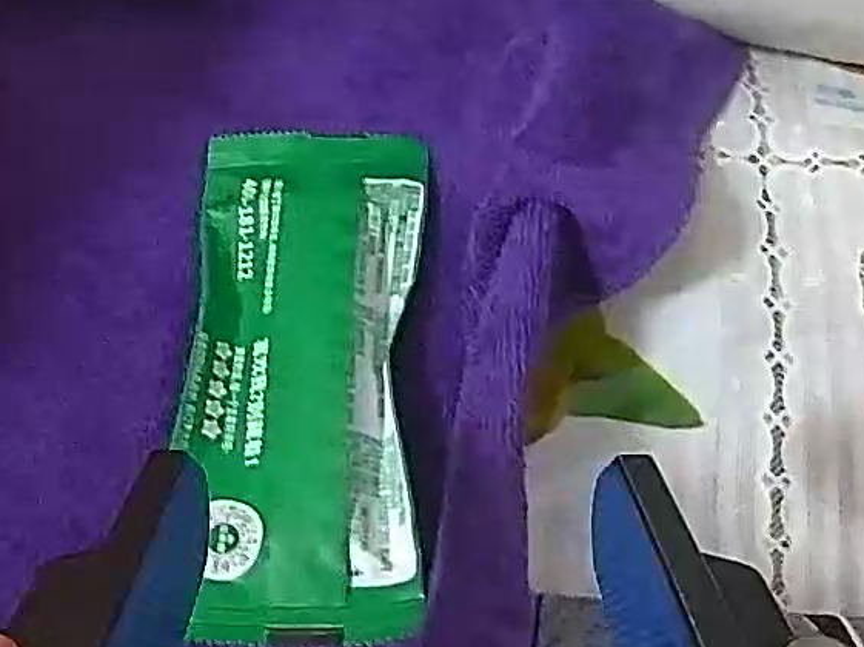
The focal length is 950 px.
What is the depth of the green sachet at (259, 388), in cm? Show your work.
Actual span ≈ 4.5 cm
Edge pixels: (184, 388), (392, 390)
Span in pixels = √((392 − 184)² + (390 − 388)²) = 208 px
Distance = focal length × actual span ÷ span in pixels = 950 × 4.5 ÷ 208 = 20.6 cm
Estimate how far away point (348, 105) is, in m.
0.241
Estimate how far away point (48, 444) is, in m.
0.197
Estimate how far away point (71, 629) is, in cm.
7.9
